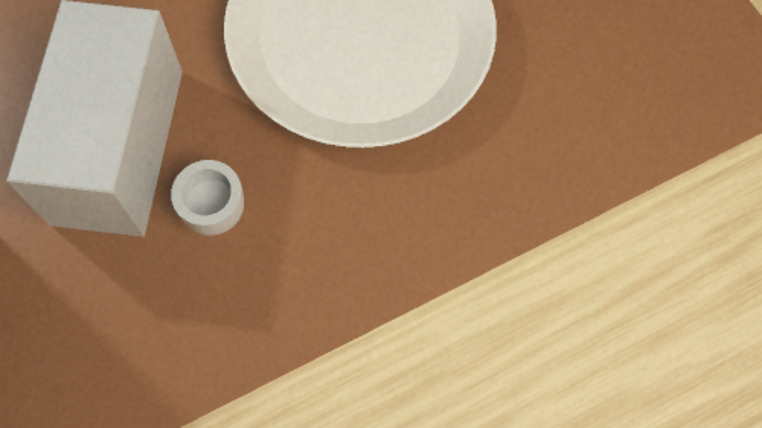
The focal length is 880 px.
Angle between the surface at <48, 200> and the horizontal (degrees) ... 90
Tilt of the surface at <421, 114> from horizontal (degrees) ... 32
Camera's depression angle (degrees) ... 70
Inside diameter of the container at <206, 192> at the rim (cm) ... 2.3
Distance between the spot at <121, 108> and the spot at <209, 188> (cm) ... 6.4
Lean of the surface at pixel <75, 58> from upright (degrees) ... 90
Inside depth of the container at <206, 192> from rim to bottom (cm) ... 1.3
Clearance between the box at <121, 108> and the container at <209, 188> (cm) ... 1.2
